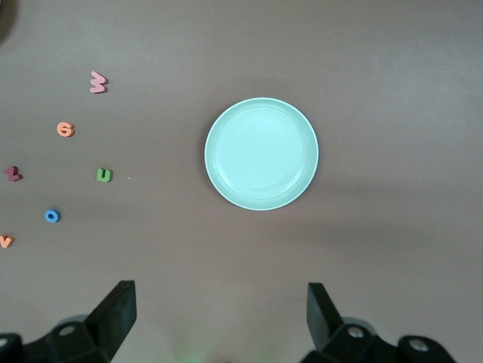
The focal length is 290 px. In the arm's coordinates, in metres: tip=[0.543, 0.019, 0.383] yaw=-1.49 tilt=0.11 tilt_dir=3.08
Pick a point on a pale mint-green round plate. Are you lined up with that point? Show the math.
Pale mint-green round plate: pixel (260, 147)
Going straight down, the gripper lands at: (238, 169)
Gap right in the picture: about 0.040 m
Gap up in the picture: about 0.040 m
Picture right, in the arm's axes = (cos(yaw), sin(yaw)) = (cos(-1.49), sin(-1.49)) = (0.081, -0.997)
Picture up, in the arm's axes = (-sin(yaw), cos(yaw)) = (0.997, 0.081)
Move = gap right * picture right + gap up * picture up = 0.040 * (0.081, -0.997) + 0.040 * (0.997, 0.081) = (0.043, -0.037) m
Target = tip + move = (0.543, 0.019) + (0.043, -0.037) = (0.586, -0.018) m
Length of the move = sqrt(0.043^2 + (-0.037)^2) = 0.057 m
Lined up (within 0.02 m)? 0.057 >= 0.02, so no
